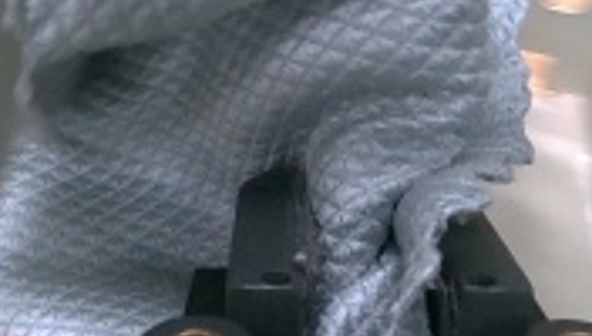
Question: Report the depth value at the soft grey cloth at 247,25.
[a] 0.141m
[b] 0.095m
Answer: b

Question: Report the depth value at the point at 311,324.
[a] 0.085m
[b] 0.046m
Answer: a

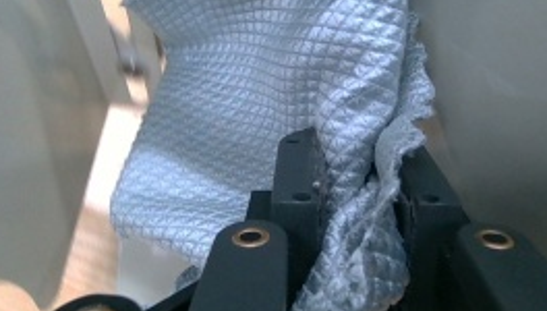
Question: Report the depth value at the point at 386,202.
[a] 0.083m
[b] 0.139m
Answer: a

Question: Report the depth value at the point at 204,150.
[a] 0.403m
[b] 0.235m
[c] 0.137m
Answer: c

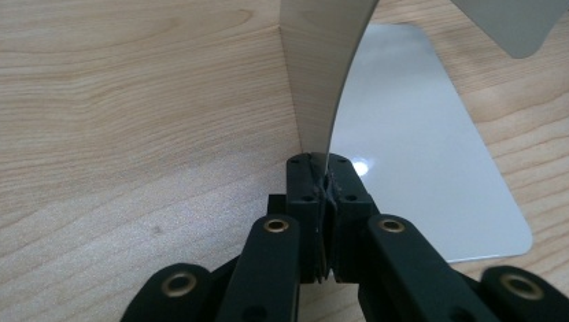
Question: Report the depth value at the point at 379,245.
[a] 0.063m
[b] 0.040m
[c] 0.098m
Answer: a

Question: Report the depth value at the plate at 318,85.
[a] 0.089m
[b] 0.044m
[c] 0.022m
Answer: a

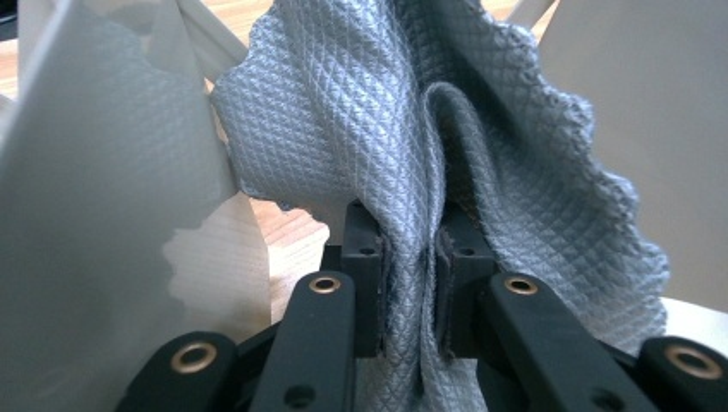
Question: Report the depth value at the point at 493,83.
[a] 0.253m
[b] 0.121m
[c] 0.175m
[d] 0.083m
Answer: d

Question: Report the depth value at the point at 574,253.
[a] 0.086m
[b] 0.048m
Answer: a

